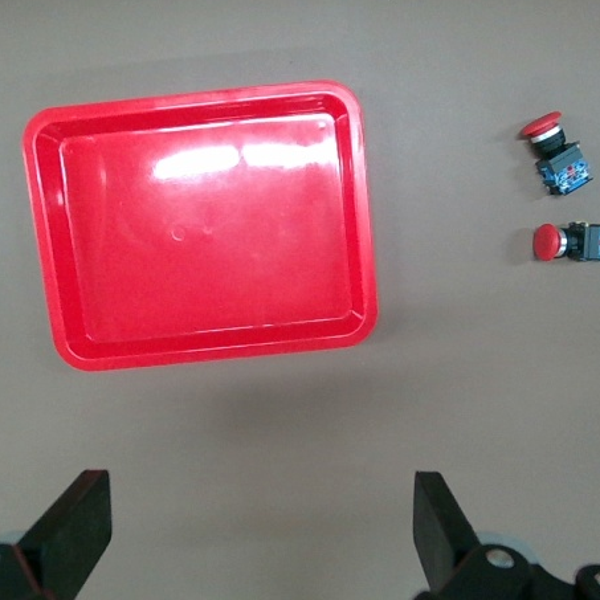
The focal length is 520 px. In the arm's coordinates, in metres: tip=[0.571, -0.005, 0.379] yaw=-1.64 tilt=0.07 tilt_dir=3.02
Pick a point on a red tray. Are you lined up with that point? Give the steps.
Red tray: at (200, 97)
Spot straight below the gripper: (287, 291)
Error right in the image ≈ -0.079 m
Error up in the image ≈ 0.193 m
Image right, in the arm's axes = (cos(yaw), sin(yaw)) = (cos(-1.64), sin(-1.64)) = (-0.069, -0.998)
Image up, in the arm's axes = (-sin(yaw), cos(yaw)) = (0.998, -0.069)
Move = error right × image right + error up × image up = -0.079 × (-0.069, -0.998) + 0.193 × (0.998, -0.069) = (0.198, 0.066) m
Target = tip + move = (0.571, -0.005) + (0.198, 0.066) = (0.769, 0.061) m
Length of the move = √(0.198² + 0.066²) = 0.209 m
Lined up (within 0.02 m)? 0.209 ≥ 0.02, so no
